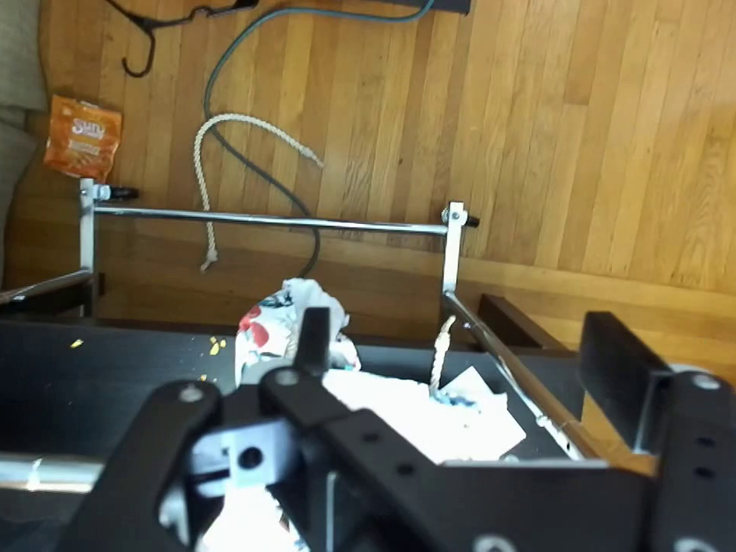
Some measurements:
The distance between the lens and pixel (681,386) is 12.2 centimetres.
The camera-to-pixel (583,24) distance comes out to 114.9 centimetres.
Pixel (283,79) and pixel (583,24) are 61.6 centimetres apart.
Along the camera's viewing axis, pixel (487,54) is 114.7 centimetres out.
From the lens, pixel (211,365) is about 75.6 centimetres away.
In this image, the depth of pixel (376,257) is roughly 119.5 centimetres.
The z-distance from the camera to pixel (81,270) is 105.4 centimetres.
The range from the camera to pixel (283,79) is 113.4 centimetres.
